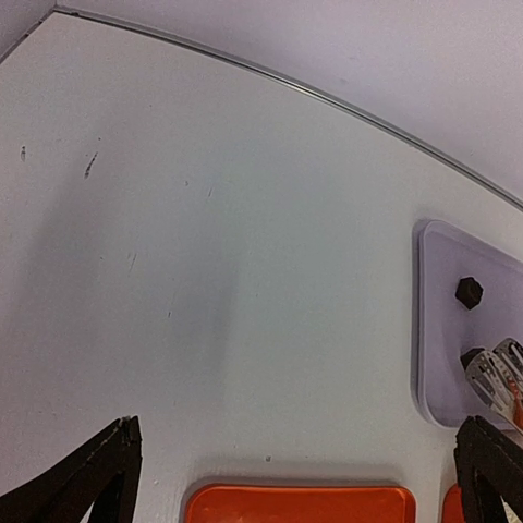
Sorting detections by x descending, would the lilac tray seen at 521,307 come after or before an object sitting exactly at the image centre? before
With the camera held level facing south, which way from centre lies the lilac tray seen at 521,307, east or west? west
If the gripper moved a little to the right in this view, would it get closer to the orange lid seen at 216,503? no
